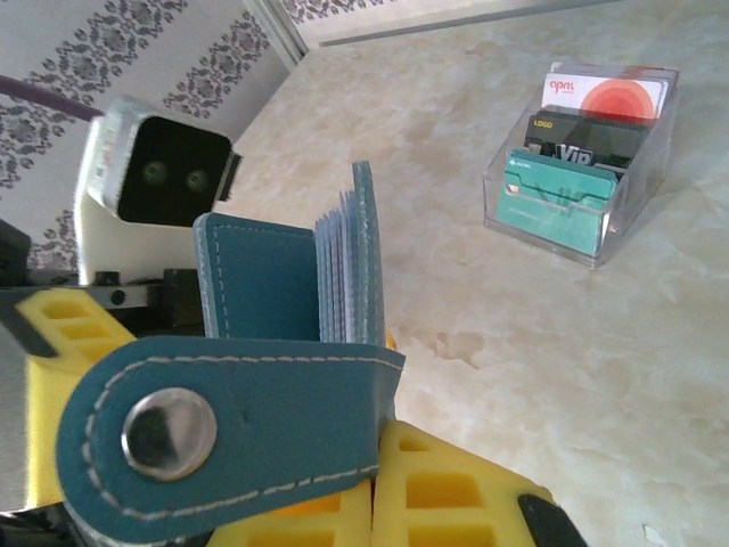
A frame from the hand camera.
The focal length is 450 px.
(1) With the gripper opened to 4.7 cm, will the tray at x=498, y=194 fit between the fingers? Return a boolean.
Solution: false
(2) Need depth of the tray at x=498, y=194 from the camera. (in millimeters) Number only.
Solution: 372
